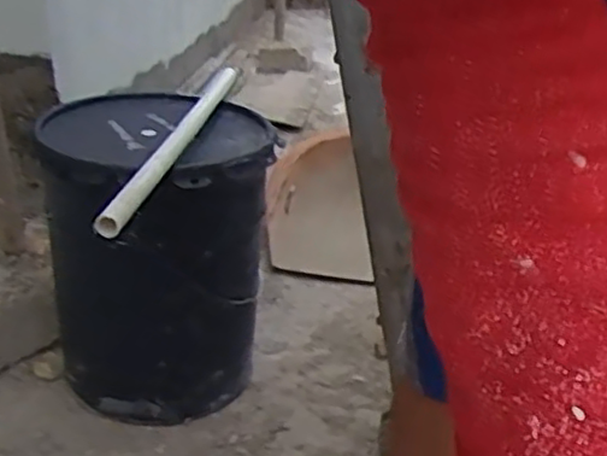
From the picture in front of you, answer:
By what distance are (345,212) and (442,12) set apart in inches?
56.91

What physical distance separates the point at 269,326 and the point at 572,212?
3.331 ft

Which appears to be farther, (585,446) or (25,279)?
(25,279)

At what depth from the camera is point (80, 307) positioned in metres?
0.92

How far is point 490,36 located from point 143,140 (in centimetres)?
76.8

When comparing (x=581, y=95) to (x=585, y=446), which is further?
(x=581, y=95)

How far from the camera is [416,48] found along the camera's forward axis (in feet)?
0.81

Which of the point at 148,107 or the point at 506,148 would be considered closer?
the point at 506,148

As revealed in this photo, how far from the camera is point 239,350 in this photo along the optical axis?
1.02 metres

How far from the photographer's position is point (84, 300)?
90.9cm

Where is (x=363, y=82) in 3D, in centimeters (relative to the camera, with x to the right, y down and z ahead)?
(5.5, -13.3, 69.0)

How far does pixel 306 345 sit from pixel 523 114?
0.98 metres

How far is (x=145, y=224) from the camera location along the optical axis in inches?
33.39

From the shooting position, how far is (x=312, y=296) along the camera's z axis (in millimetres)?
1342

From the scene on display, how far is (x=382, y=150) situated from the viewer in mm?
712

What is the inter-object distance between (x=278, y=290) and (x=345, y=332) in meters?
0.20

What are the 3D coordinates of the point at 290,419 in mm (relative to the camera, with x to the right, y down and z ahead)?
(-17, 257, 1007)

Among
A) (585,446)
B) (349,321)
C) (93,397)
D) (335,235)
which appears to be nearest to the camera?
(585,446)

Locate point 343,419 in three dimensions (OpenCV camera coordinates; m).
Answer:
(0.054, 0.258, 1.008)

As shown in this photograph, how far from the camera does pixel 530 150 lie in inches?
9.39

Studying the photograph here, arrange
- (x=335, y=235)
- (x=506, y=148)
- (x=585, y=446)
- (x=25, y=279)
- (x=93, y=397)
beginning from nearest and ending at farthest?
(x=585, y=446), (x=506, y=148), (x=93, y=397), (x=25, y=279), (x=335, y=235)

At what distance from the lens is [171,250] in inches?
34.29

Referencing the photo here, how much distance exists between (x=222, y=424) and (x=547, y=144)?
0.83 m
